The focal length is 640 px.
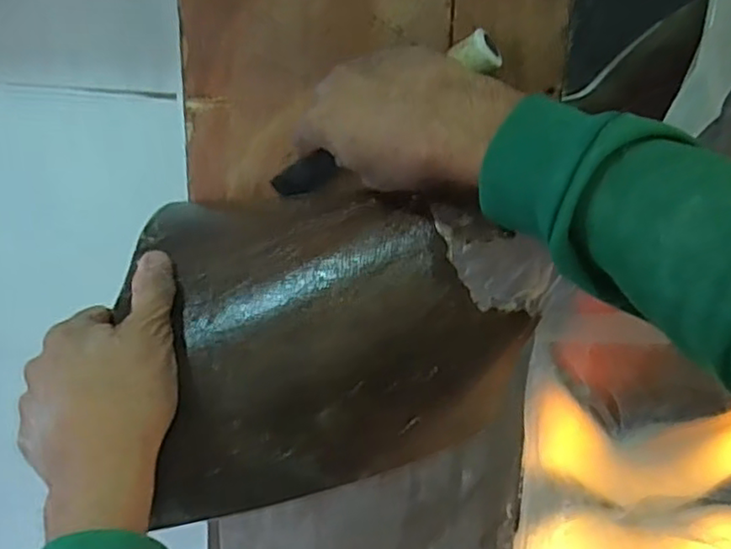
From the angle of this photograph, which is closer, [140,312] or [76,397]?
[76,397]

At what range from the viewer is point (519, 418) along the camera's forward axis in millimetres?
494

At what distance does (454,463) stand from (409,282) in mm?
215

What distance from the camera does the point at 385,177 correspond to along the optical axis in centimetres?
37.5

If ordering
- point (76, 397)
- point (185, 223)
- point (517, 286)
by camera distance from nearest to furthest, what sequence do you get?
point (76, 397)
point (517, 286)
point (185, 223)

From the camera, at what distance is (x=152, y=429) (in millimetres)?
360

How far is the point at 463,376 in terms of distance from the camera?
42.0 centimetres

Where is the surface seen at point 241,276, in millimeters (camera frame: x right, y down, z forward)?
(-81, 1, 429)

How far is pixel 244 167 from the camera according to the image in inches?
20.99

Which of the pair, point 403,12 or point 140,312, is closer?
point 140,312

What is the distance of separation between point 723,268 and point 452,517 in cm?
37.6

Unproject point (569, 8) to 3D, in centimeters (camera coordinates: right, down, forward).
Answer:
(13.5, -17.5, 41.3)

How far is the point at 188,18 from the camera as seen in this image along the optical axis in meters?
0.52

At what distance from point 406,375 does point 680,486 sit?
237 mm

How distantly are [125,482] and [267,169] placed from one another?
0.897 ft

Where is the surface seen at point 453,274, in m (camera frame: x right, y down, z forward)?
(0.055, 0.000, 0.392)

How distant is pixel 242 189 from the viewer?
538mm

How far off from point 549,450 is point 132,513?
0.30 metres

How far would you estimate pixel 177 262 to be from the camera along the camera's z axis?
1.497 ft

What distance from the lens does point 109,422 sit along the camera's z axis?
350 millimetres

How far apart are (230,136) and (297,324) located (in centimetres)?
20.7

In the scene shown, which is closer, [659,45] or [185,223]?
[659,45]

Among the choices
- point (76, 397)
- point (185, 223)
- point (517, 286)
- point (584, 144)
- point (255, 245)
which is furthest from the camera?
point (185, 223)
